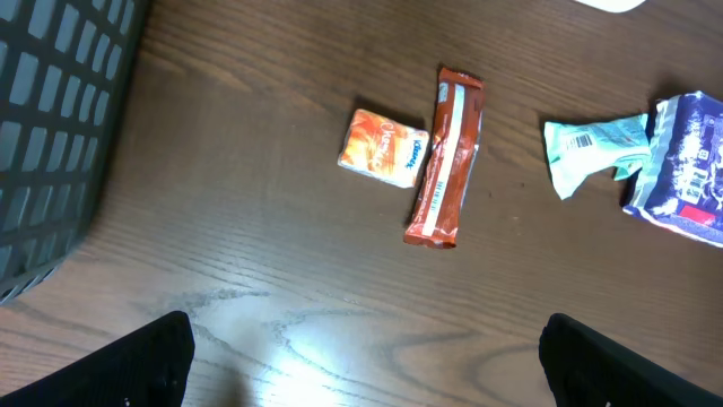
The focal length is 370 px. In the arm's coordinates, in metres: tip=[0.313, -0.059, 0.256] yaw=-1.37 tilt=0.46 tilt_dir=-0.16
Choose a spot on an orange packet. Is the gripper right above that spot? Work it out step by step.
Orange packet: at (433, 227)
Going straight down, the gripper lands at: (315, 230)
Offset right in the image ≈ 0.109 m
Offset up in the image ≈ 0.005 m
Image right, in the arm's axes = (cos(yaw), sin(yaw)) = (cos(-1.37), sin(-1.37)) = (0.199, -0.980)
Image up, in the arm's axes = (-sin(yaw), cos(yaw)) = (0.980, 0.199)
Move = offset right * image right + offset up * image up = 0.109 * (0.199, -0.980) + 0.005 * (0.980, 0.199) = (0.027, -0.106) m
New position = tip + move = (0.313, -0.059) + (0.027, -0.106) = (0.340, -0.165) m
Length of the move = sqrt(0.027^2 + (-0.106)^2) = 0.109 m
Lined up (within 0.02 m)? 0.109 >= 0.02, so no
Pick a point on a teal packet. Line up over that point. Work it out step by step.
Teal packet: at (593, 147)
Going straight down, the gripper lands at: (315, 230)
Offset right in the image ≈ 0.271 m
Offset up in the image ≈ 0.087 m
Image right, in the arm's axes = (cos(yaw), sin(yaw)) = (cos(-1.37), sin(-1.37)) = (0.199, -0.980)
Image up, in the arm's axes = (-sin(yaw), cos(yaw)) = (0.980, 0.199)
Move = offset right * image right + offset up * image up = 0.271 * (0.199, -0.980) + 0.087 * (0.980, 0.199) = (0.139, -0.248) m
New position = tip + move = (0.313, -0.059) + (0.139, -0.248) = (0.452, -0.307) m
Length of the move = sqrt(0.139^2 + (-0.248)^2) = 0.284 m
Lined up before moving (within 0.02 m)? 0.284 >= 0.02, so no
